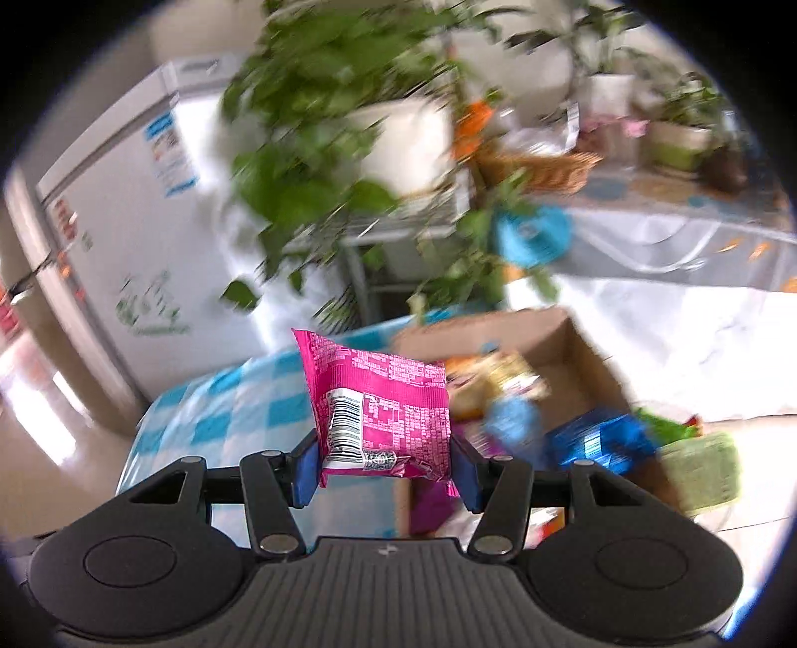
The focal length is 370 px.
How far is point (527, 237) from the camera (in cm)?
46.5
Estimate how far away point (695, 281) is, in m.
0.401
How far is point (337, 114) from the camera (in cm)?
35.3
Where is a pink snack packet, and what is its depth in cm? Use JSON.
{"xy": [380, 408], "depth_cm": 13.4}
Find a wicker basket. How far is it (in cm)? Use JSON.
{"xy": [563, 174], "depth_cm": 45.6}
